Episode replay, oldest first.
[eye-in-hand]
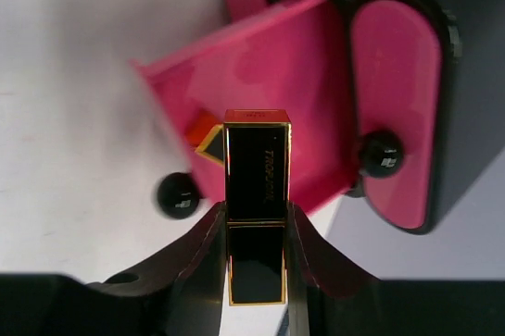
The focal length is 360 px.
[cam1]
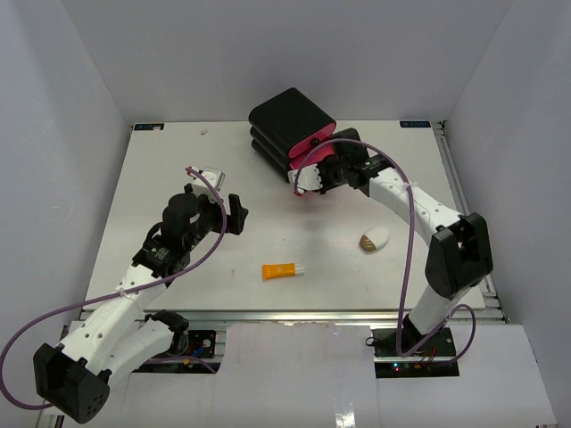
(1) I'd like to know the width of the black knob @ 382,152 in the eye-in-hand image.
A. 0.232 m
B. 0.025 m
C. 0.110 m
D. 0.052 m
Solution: B.
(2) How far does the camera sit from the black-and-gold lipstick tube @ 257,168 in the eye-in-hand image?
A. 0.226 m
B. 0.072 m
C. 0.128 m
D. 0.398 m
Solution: C.
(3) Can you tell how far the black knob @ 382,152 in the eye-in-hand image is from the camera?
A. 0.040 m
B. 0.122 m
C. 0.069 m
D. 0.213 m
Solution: D.
